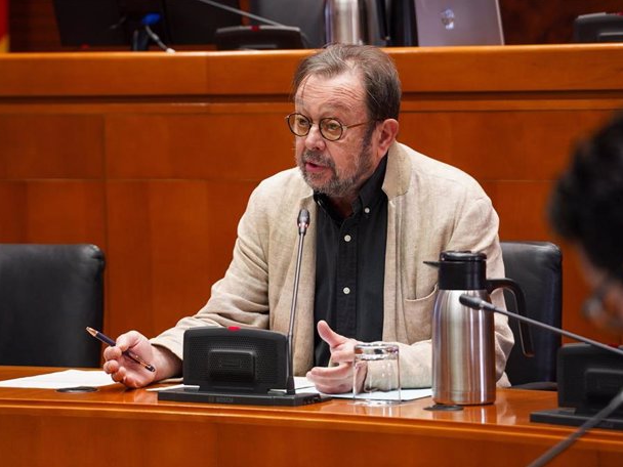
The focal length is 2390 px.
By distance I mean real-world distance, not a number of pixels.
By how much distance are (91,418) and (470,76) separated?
3018 millimetres

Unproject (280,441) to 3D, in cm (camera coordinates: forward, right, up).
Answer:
(412, -5, -36)

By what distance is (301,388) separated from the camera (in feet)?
15.6

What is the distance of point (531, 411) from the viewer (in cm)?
417

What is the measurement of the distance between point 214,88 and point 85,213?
64 cm

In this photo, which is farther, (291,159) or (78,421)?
(291,159)

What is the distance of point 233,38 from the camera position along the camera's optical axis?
27.6ft

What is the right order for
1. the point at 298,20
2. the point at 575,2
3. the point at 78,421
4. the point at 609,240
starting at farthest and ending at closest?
the point at 575,2 → the point at 298,20 → the point at 78,421 → the point at 609,240

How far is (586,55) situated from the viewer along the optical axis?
6969 millimetres

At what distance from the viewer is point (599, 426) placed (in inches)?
150

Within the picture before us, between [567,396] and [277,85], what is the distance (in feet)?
11.2

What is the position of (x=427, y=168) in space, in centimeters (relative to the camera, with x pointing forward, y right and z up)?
(581, 28, 16)

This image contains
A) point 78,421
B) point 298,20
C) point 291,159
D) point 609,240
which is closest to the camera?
point 609,240

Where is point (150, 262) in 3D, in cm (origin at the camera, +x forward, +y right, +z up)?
(762, -51, -9)

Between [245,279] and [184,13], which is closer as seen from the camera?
[245,279]

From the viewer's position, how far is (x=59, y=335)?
5.98m

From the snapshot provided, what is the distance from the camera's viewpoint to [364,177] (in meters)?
5.72

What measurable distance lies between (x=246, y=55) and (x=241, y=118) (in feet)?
0.66

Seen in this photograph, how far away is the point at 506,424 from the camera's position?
3863mm

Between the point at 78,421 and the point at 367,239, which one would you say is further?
the point at 367,239

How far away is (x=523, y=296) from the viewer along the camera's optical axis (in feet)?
14.6

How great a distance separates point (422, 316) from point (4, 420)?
1321 mm

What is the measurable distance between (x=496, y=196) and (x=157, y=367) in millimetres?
2302
